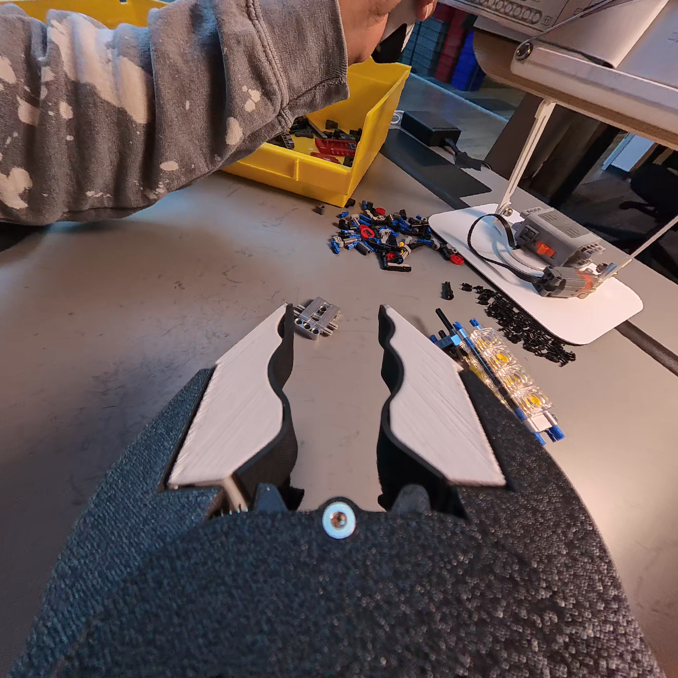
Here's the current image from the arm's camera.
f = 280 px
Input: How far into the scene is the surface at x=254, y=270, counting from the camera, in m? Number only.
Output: 0.27
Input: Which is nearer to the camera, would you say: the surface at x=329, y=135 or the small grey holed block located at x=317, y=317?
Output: small grey holed block located at x=317, y=317
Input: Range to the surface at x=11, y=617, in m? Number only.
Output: 0.12
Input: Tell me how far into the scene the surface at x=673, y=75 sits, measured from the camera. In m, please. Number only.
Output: 0.19
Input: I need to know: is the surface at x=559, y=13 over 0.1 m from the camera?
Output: Yes.
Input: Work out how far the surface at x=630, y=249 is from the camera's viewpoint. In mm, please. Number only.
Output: 1539
